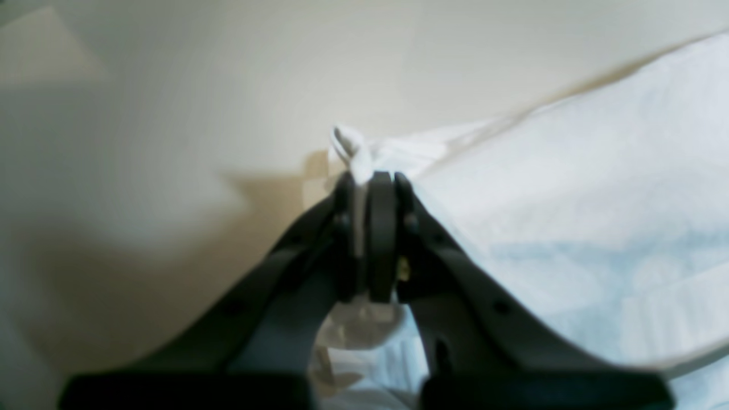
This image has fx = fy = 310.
distance camera to the point at (604, 323) ... 14.5 centimetres
lens-to-point at (717, 83) distance ... 13.2 centimetres
depth to the point at (334, 53) ... 17.3 centimetres
the point at (42, 102) depth ... 21.1 centimetres
the point at (83, 118) distance to camera ... 20.5 centimetres
the point at (233, 27) depth from viewpoint ... 18.3 centimetres
estimated 3D distance, the point at (604, 323) to the point at (334, 53) ... 19.5 centimetres
